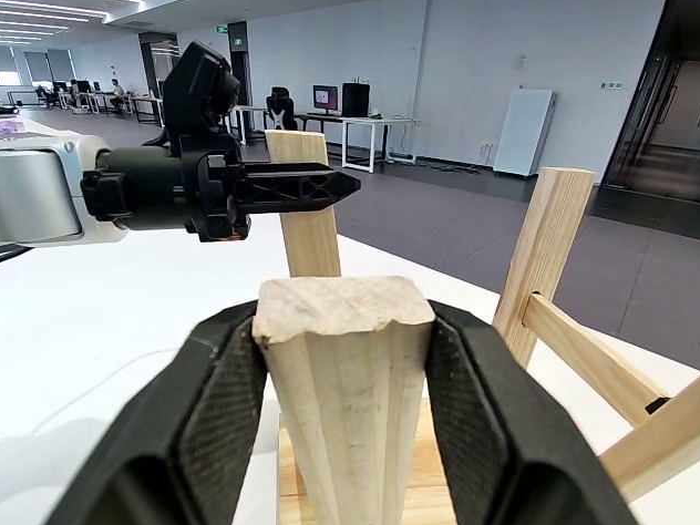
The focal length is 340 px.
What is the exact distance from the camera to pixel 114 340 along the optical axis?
1.248ft

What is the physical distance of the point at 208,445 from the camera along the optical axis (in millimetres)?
60

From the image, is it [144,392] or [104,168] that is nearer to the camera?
[144,392]

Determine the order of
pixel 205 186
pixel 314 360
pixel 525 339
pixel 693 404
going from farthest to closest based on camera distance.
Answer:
pixel 525 339, pixel 205 186, pixel 693 404, pixel 314 360

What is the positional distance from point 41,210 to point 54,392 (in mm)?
229

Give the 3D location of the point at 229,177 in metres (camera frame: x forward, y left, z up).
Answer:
(0.191, 0.067, 0.047)

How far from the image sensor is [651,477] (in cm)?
13.9

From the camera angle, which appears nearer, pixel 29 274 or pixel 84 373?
pixel 84 373

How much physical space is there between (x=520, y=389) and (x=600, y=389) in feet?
0.52

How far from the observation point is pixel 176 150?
19.4cm

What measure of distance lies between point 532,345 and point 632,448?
0.337 feet

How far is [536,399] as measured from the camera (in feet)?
0.20

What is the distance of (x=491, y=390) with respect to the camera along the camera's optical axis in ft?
0.20

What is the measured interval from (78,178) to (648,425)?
30.3 centimetres

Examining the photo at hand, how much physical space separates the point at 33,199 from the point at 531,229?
28.5cm

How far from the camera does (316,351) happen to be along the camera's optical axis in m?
0.08

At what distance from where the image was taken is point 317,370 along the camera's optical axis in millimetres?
85

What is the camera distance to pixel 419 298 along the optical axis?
94mm

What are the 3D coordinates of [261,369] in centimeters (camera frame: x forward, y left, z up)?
(9.0, 2.4, -2.9)

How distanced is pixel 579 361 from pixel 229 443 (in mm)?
196

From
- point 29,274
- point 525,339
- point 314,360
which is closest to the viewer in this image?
point 314,360

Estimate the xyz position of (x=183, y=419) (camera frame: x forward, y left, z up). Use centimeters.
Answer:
(5.6, 2.8, -2.7)

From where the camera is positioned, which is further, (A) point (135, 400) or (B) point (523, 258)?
(B) point (523, 258)
